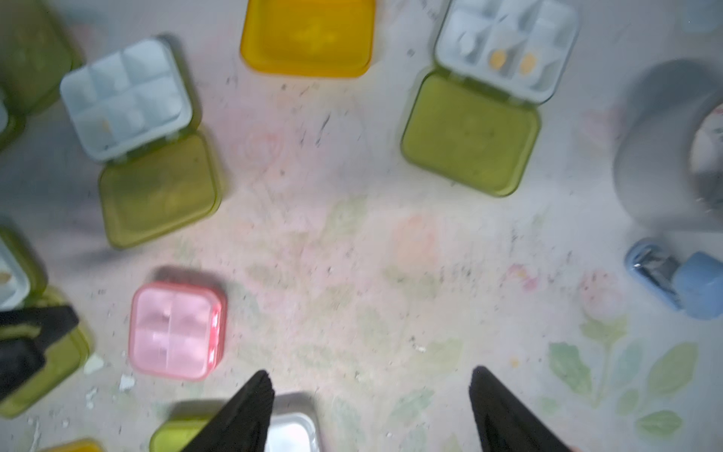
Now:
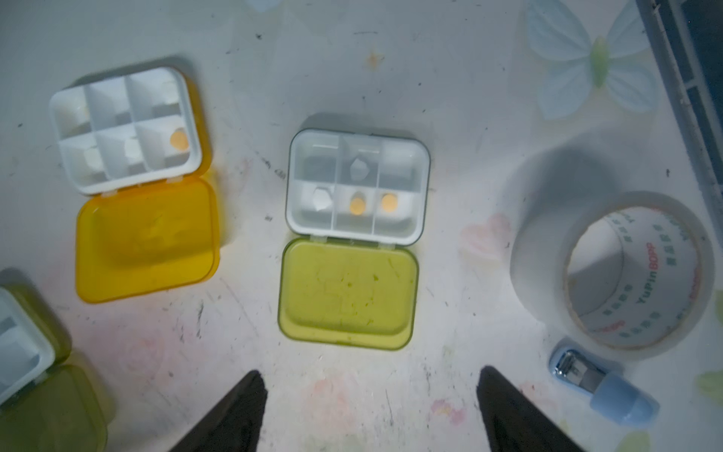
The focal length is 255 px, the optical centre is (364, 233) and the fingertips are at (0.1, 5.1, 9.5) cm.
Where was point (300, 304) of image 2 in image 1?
[418, 139]
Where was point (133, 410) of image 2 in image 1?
[239, 196]
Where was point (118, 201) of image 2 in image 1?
out of view
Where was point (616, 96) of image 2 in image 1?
out of view
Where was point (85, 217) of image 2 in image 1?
[255, 1]
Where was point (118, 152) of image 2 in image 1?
out of view
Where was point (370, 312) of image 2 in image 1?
[479, 164]
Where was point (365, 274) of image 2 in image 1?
[483, 127]
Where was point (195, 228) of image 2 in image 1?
[344, 41]
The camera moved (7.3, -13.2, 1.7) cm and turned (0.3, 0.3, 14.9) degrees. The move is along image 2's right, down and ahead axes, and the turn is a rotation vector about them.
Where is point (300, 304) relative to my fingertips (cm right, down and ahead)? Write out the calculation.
Same point in image 1: (418, 139)
Lens distortion: small
Corrected for the turn = (418, 139) rotated by (-0.3, -0.3, -14.9) degrees = (391, 130)
Disparity in y = 130 - 304 = -174 px
Pixels from centre = 130 - 233 = -103 px
Depth = (focal length * move down - pixels from centre * move ahead) / disparity = (255 * (-13.2) - (-103) * 1.7) / (-174) = (-3366 - (-175.1)) / (-174) = -3190.9 / (-174) = 18.3 cm
Right of the camera ≈ -4.6 cm
Down from the camera ≈ 4.8 cm
Offset = (right, down, depth) - fingertips = (-4.6, 4.8, 18.3) - (0.1, 5.1, 9.5) = (-4.7, -0.3, 8.8) cm
Would the fingertips close on that exact spot? no
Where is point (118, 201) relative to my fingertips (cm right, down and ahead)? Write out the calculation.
Same point in image 1: out of view, so can't triangulate
Estimated depth ≈ 18.8 cm
Right of the camera ≈ -18.2 cm
Down from the camera ≈ -2.2 cm
Offset = (right, down, depth) - fingertips = (-18.2, -2.2, 18.8) - (0.1, 5.1, 9.5) = (-18.3, -7.3, 9.3) cm
Would the fingertips close on that exact spot? no
